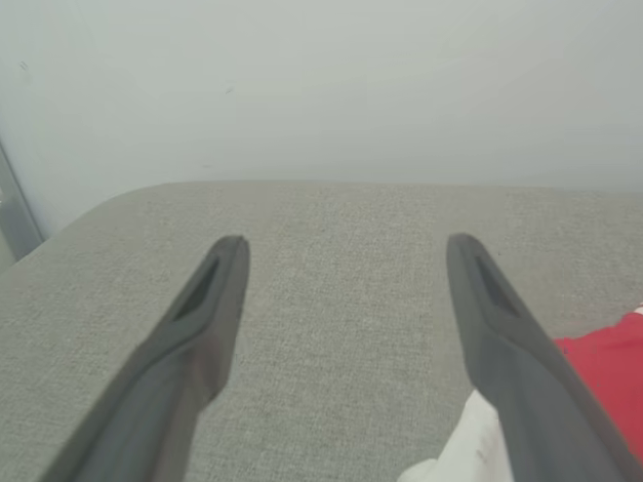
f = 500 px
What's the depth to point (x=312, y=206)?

Measured from the camera, point (x=312, y=206) is 42.4 cm away.

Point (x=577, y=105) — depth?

Point (x=577, y=105) lies at roughly 51.5 cm from the camera.

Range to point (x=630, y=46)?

From the lens, point (x=630, y=46) is about 47.0 cm away.

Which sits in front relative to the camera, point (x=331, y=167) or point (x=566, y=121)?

Measured from the camera, the closer of point (x=331, y=167) and point (x=566, y=121) is point (x=566, y=121).

